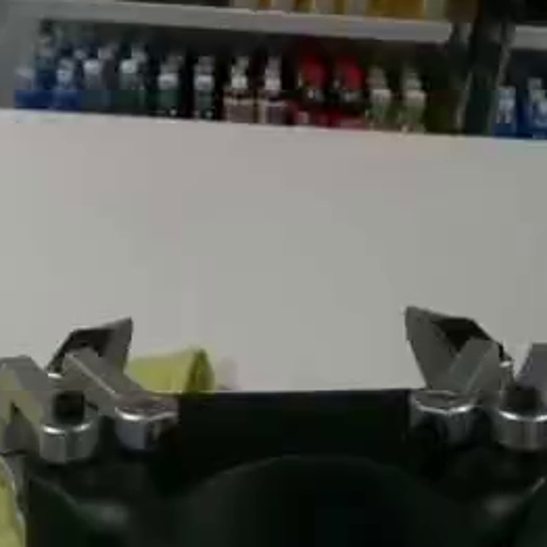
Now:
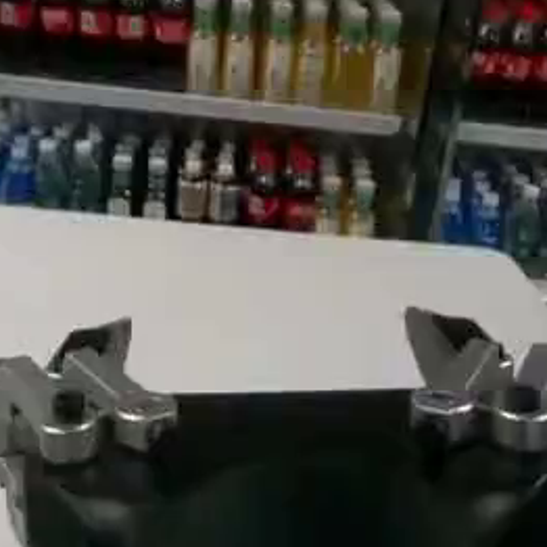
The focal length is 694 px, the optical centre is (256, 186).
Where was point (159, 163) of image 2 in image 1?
[205, 81]
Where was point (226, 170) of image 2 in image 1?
[273, 85]
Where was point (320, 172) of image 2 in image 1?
[369, 84]
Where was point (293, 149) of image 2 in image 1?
[340, 62]
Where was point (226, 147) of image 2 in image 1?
[272, 62]
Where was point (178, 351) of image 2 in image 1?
[242, 250]
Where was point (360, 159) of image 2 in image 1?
[409, 71]
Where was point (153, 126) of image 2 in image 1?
[197, 43]
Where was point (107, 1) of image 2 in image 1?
out of view
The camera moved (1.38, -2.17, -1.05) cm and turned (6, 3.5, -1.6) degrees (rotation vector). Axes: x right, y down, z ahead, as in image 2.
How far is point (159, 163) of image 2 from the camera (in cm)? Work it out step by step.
Match in image 1: (205, 81)
Lens distortion: small
With the camera's turn undone = (205, 81) rotated by (-6, -3.5, 1.6) degrees = (165, 152)
Parallax in y = 152 - 163 = -11 px
Pixels from centre = 152 - 186 = -34 px
Depth = (focal length · move down - pixels from centre · move ahead) / parallax = (694 · (-2.17) - (-34) · (-1.05)) / (-11) = (-1505.98 - 35.7) / (-11) = -1541.68 / (-11) = 140.2 cm
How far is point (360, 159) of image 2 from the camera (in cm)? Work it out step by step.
Match in image 1: (409, 71)
Lens distortion: small
With the camera's turn undone = (409, 71) rotated by (-6, -3.5, 1.6) degrees = (366, 149)
Parallax in y = 149 - 159 = -10 px
Pixels from centre = 149 - 186 = -37 px
Depth = (focal length · move down - pixels from centre · move ahead) / parallax = (694 · (-2.17) - (-37) · (-1.05)) / (-10) = (-1505.98 - 38.85) / (-10) = -1544.83 / (-10) = 154.5 cm
